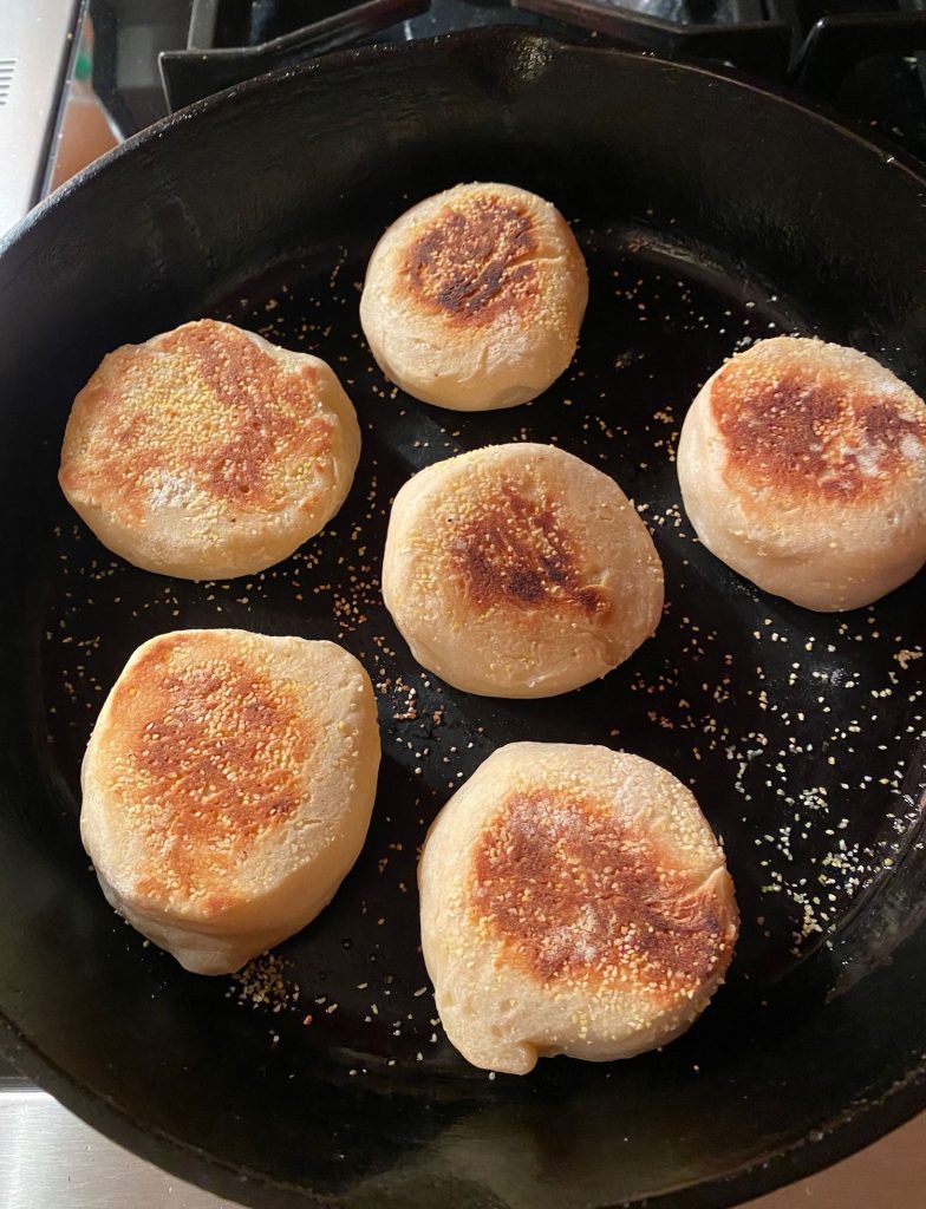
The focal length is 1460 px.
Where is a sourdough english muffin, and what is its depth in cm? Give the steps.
Location: (228, 790)
Edges: (173, 954), (281, 640)
Span in pixels = sqrt((281 - 173)**2 + (954 - 640)**2) = 332 px
True span ~ 8.6 cm
Depth = focal length * true span / span in pixels = 1460 * 8.6 / 332 = 37.8 cm
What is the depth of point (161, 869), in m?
0.366
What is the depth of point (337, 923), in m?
0.389
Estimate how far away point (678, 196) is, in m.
0.455
